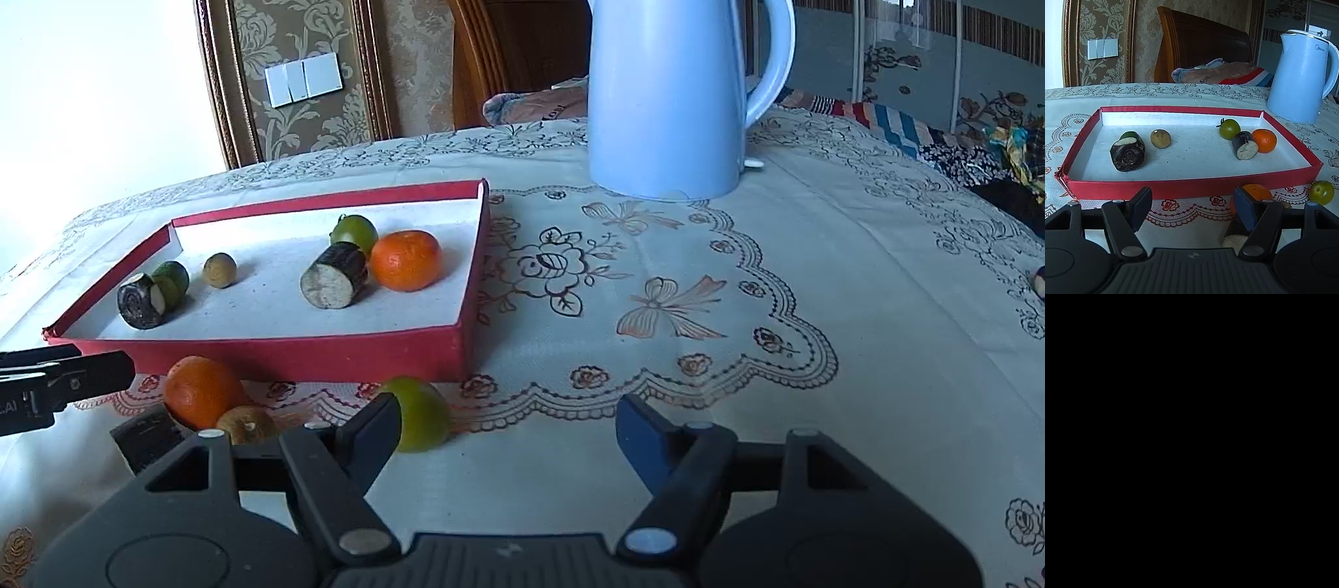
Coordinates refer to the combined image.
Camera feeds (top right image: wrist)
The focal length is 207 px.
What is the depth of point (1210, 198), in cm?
22.1
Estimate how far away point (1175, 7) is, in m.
1.200
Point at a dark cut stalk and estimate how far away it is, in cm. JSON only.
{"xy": [1128, 152], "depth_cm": 22.8}
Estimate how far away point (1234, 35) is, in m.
2.025
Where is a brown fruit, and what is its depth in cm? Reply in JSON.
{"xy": [1160, 138], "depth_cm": 28.7}
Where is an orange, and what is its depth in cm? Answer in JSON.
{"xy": [1264, 140], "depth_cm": 30.3}
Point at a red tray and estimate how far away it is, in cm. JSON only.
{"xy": [1190, 184], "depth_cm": 20.1}
